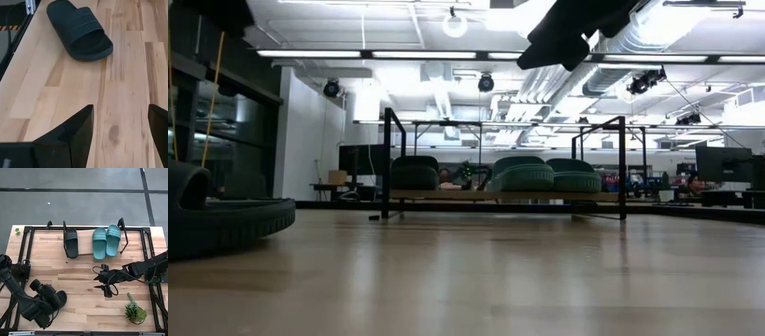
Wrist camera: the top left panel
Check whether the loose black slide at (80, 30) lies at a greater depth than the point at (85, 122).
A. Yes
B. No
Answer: A. Yes
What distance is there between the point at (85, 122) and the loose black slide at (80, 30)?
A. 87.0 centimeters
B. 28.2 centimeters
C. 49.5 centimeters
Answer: B. 28.2 centimeters
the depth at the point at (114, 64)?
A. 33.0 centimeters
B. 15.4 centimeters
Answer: A. 33.0 centimeters
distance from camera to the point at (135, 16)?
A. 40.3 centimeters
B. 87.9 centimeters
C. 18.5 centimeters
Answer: A. 40.3 centimeters
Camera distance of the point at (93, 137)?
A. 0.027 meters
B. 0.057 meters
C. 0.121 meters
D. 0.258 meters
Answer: D. 0.258 meters
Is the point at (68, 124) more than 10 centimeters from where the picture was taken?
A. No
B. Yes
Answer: A. No
